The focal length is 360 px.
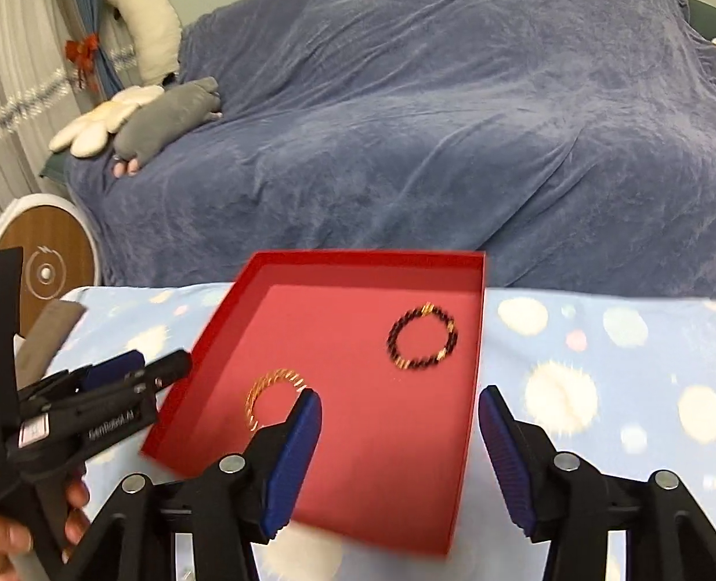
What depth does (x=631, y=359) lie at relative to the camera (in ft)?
0.778

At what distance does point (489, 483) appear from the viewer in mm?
206

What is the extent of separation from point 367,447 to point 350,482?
30 millimetres

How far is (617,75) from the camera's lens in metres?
0.668

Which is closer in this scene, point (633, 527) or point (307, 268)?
point (633, 527)

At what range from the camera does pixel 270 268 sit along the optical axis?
386 mm

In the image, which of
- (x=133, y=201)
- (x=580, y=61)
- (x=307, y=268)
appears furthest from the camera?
(x=133, y=201)

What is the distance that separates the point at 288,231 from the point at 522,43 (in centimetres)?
85.0

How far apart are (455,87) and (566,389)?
0.855m

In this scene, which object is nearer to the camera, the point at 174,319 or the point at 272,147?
the point at 174,319

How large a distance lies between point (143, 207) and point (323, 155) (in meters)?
0.621

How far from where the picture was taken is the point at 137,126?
3.074 ft

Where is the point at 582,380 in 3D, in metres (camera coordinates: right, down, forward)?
(0.180, 0.073, 0.241)

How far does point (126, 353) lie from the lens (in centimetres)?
22.8

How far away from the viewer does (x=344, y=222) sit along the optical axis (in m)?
0.785

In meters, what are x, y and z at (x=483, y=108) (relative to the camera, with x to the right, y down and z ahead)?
(0.269, -0.412, 0.692)

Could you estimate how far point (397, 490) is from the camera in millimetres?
218
